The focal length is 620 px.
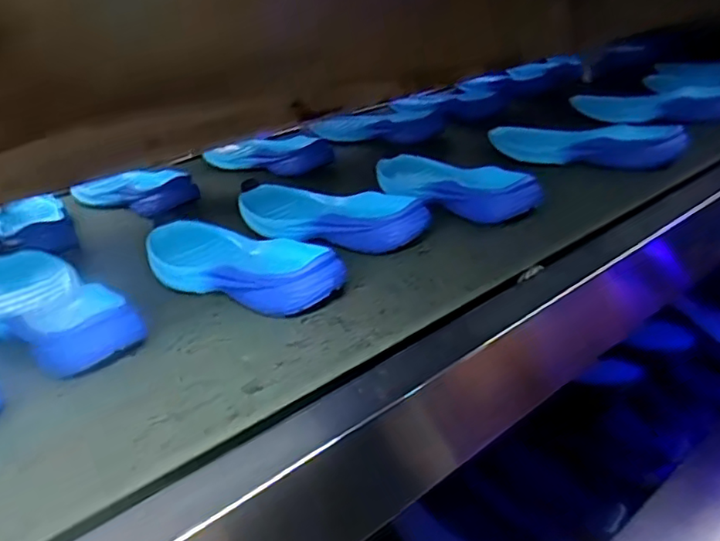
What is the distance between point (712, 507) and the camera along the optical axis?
92.8 cm

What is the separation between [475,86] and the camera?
4.433 feet

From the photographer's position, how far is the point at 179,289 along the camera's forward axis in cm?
58.6

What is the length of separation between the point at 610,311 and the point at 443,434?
0.356 meters

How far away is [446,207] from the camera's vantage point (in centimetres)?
70.8

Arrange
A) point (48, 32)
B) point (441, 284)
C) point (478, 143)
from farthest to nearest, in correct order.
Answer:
point (478, 143)
point (441, 284)
point (48, 32)

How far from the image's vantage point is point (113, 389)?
458mm

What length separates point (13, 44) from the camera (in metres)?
0.126

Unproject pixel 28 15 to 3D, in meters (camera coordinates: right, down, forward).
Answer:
(-0.069, -0.053, 0.128)

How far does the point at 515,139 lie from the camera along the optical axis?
974 mm

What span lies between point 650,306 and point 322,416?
0.813 metres

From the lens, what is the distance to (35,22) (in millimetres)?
129

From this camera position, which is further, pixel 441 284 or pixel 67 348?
pixel 441 284

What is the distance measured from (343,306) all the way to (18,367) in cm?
27.6

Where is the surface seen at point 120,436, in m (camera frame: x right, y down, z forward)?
(-0.159, 0.110, 0.408)

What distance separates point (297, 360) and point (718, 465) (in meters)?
0.828

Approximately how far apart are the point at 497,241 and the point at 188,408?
369 millimetres

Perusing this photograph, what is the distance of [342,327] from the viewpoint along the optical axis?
0.505 metres

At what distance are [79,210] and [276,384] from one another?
0.557 m

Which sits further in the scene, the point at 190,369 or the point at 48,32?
the point at 190,369

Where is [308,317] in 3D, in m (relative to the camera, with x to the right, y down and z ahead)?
(-0.044, 0.040, 0.529)

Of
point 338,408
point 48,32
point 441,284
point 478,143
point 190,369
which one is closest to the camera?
point 48,32

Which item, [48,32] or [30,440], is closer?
[48,32]
